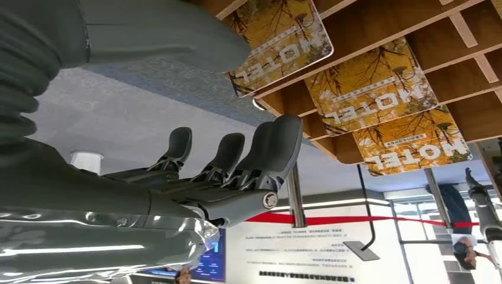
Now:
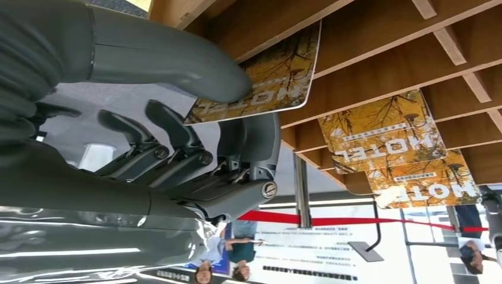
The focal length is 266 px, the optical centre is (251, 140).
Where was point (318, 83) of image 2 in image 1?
hidden
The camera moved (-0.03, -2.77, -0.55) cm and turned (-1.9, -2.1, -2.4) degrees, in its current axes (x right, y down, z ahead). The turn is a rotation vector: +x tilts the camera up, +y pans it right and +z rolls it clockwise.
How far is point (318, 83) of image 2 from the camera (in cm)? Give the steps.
Match in image 1: hidden, so can't triangulate
Depth by eye ≈ 16.2 cm
